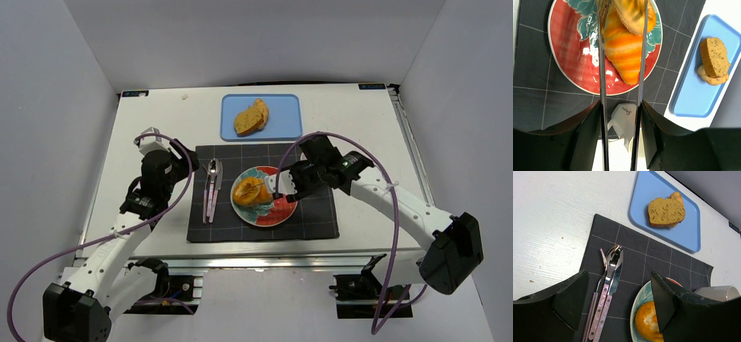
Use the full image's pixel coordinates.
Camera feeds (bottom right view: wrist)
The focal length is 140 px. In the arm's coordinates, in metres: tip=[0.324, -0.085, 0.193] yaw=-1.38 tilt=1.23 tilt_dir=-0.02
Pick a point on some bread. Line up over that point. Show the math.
Bread: pixel (650, 322)
Spot straight below the gripper: (579, 286)
Error right in the image ~ 0.138 m
Error up in the image ~ -0.072 m
Image right, in the arm's axes = (cos(yaw), sin(yaw)) = (cos(-1.38), sin(-1.38)) = (0.190, -0.982)
Image up, in the arm's axes = (-sin(yaw), cos(yaw)) = (0.982, 0.190)
Move = error right * image right + error up * image up = 0.138 * (0.190, -0.982) + (-0.072) * (0.982, 0.190) = (-0.044, -0.149) m
New position = tip + move = (0.324, -0.085) + (-0.044, -0.149) = (0.280, -0.234) m
Length of the move = sqrt((-0.044)**2 + (-0.149)**2) = 0.155 m
Lined up before moving (within 0.02 m)? 0.155 >= 0.02, so no
